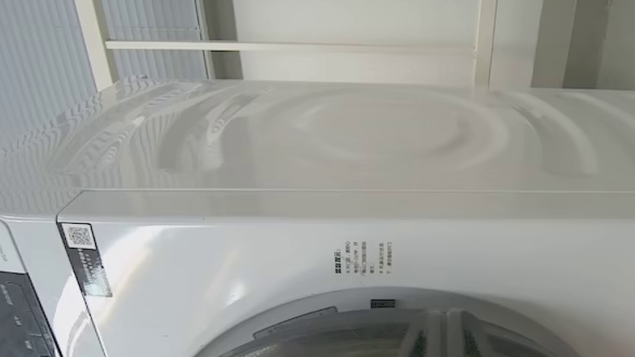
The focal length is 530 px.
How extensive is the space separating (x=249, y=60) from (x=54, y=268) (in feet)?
2.744

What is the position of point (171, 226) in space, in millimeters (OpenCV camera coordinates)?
(-100, 36, 395)

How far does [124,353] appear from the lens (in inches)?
17.45

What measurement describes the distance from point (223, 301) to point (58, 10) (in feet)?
3.362

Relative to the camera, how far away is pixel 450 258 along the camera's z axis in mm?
369

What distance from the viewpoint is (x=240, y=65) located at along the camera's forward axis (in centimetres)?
120.0

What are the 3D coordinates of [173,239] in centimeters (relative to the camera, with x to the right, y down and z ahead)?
(-10.0, 4.5, 39.9)

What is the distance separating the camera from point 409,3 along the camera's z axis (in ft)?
3.722

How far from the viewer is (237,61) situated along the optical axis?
3.940 ft

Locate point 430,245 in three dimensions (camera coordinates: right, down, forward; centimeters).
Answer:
(8.0, 4.8, 36.9)

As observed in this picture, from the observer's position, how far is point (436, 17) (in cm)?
113.6

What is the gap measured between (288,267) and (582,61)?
2.846 feet

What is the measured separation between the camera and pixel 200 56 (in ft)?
3.888

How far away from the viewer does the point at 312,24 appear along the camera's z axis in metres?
1.174

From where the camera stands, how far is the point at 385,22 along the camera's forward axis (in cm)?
115.3
